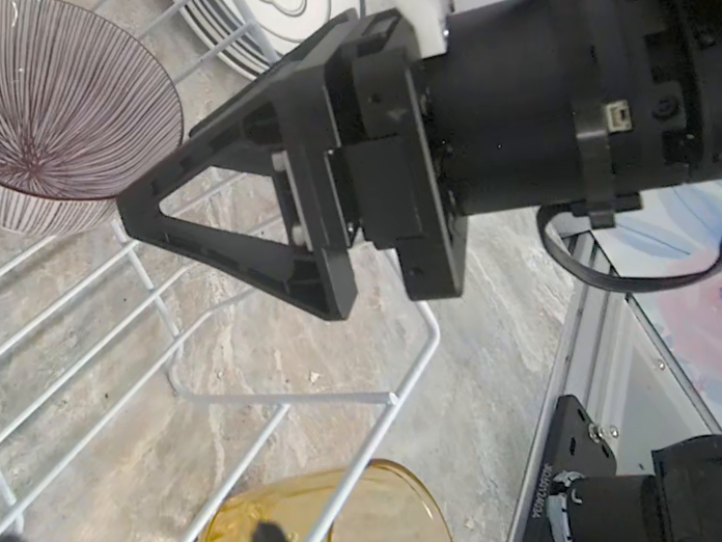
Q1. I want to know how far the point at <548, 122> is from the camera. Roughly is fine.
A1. 203 mm.

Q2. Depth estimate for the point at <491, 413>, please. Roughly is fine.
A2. 584 mm.

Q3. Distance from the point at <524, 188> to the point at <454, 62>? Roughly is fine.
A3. 37 mm.

